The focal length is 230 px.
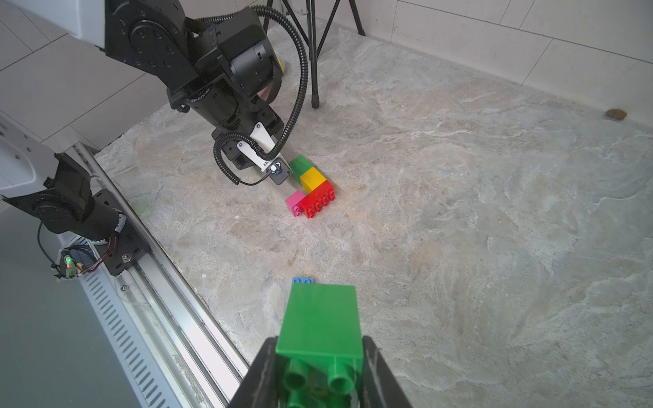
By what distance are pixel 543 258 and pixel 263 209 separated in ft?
1.46

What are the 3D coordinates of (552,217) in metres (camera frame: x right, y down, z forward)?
(0.367, 0.004, 0.357)

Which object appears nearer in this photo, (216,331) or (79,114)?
(216,331)

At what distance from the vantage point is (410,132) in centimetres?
46.8

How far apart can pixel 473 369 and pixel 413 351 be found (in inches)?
2.79

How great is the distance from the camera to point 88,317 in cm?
37.1

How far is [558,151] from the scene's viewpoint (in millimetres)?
409

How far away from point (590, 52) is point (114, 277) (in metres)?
0.91

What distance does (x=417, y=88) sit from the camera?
524 millimetres

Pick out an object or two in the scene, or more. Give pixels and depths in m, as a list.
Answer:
- part-built lego (313, 179): 0.399 m

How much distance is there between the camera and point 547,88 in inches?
18.52

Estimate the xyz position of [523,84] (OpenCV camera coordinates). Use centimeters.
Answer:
(44.1, -26.1, 49.0)

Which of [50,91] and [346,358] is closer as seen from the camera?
[346,358]

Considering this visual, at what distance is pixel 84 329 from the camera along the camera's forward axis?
362 millimetres

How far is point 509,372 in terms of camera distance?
280mm

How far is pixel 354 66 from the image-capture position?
588 millimetres

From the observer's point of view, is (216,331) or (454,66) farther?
(454,66)
